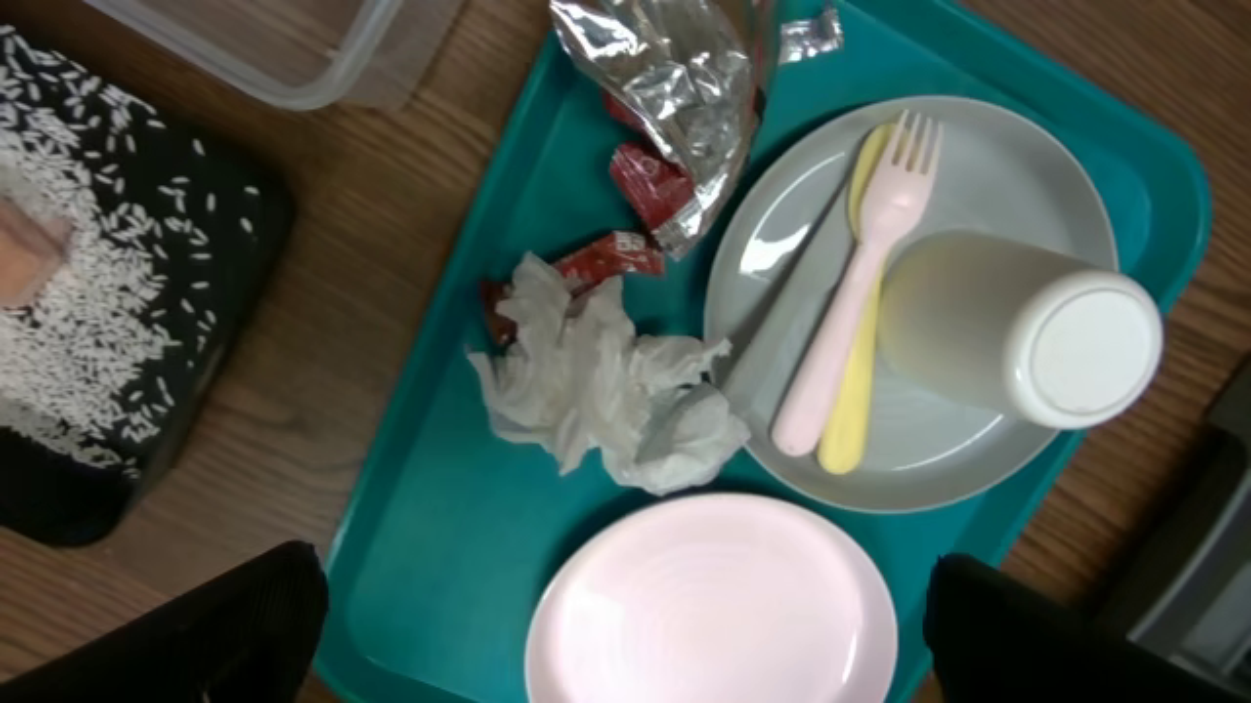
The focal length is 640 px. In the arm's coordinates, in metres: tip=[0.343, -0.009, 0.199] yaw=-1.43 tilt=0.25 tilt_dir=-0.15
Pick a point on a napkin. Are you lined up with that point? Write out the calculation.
Napkin: pixel (593, 387)
Spot straight below the gripper: (596, 355)
Gap right in the image ≈ -0.002 m
Gap up in the image ≈ -0.013 m
Image right, in the arm's axes = (cos(yaw), sin(yaw)) = (cos(-1.43), sin(-1.43)) = (0.140, -0.990)
Image up, in the arm's axes = (-sin(yaw), cos(yaw)) = (0.990, 0.140)
Move = gap right × image right + gap up × image up = -0.002 × (0.140, -0.990) + (-0.013) × (0.990, 0.140) = (-0.013, 0.000) m
New position = tip + move = (0.343, -0.009) + (-0.013, 0.000) = (0.330, -0.009) m
Length of the move = √((-0.013)² + 0.000²) = 0.013 m
Lined up (within 0.02 m)? 0.013 < 0.02, so yes
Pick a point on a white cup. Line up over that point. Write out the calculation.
White cup: pixel (1023, 330)
Spot straight below the gripper: (596, 355)
Gap right in the image ≈ 0.143 m
Gap up in the image ≈ 0.017 m
Image right, in the arm's axes = (cos(yaw), sin(yaw)) = (cos(-1.43), sin(-1.43)) = (0.140, -0.990)
Image up, in the arm's axes = (-sin(yaw), cos(yaw)) = (0.990, 0.140)
Move = gap right × image right + gap up × image up = 0.143 × (0.140, -0.990) + 0.017 × (0.990, 0.140) = (0.037, -0.139) m
New position = tip + move = (0.343, -0.009) + (0.037, -0.139) = (0.380, -0.148) m
Length of the move = √(0.037² + (-0.139)²) = 0.144 m
Already lined up (within 0.02 m)? 0.144 ≥ 0.02, so no
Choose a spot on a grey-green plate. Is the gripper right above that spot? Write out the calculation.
Grey-green plate: pixel (1013, 188)
Spot straight below the gripper: (596, 355)
Gap right in the image ≈ 0.186 m
Gap up in the image ≈ 0.068 m
Image right, in the arm's axes = (cos(yaw), sin(yaw)) = (cos(-1.43), sin(-1.43)) = (0.140, -0.990)
Image up, in the arm's axes = (-sin(yaw), cos(yaw)) = (0.990, 0.140)
Move = gap right × image right + gap up × image up = 0.186 × (0.140, -0.990) + 0.068 × (0.990, 0.140) = (0.093, -0.175) m
New position = tip + move = (0.343, -0.009) + (0.093, -0.175) = (0.436, -0.184) m
Length of the move = √(0.093² + (-0.175)²) = 0.198 m
Lined up (within 0.02 m)? 0.198 ≥ 0.02, so no
